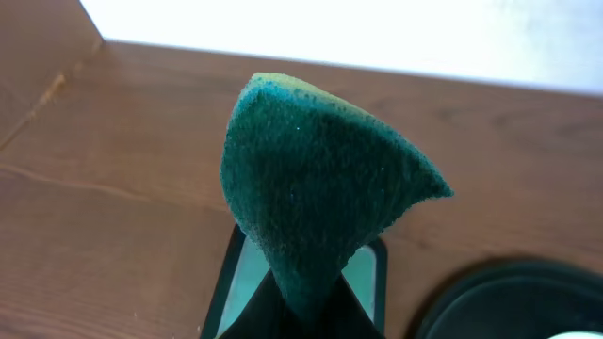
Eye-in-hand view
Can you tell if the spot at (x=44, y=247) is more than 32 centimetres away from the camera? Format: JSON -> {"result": true}
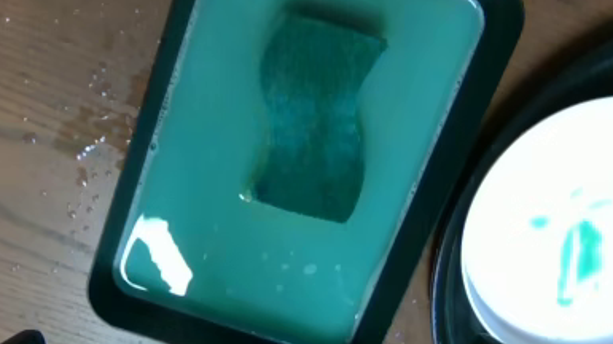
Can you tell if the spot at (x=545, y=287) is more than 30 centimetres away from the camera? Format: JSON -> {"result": true}
